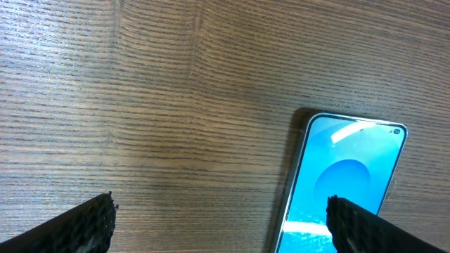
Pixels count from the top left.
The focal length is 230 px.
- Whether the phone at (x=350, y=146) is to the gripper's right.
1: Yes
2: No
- 1
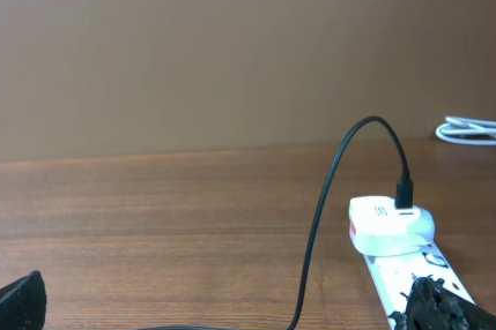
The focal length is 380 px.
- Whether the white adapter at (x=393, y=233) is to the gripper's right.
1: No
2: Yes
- 2
